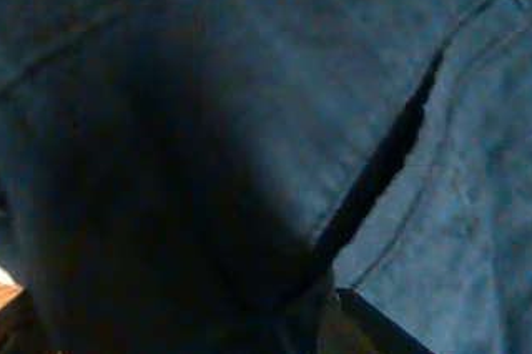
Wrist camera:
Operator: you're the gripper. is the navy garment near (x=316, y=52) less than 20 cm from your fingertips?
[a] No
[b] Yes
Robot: b
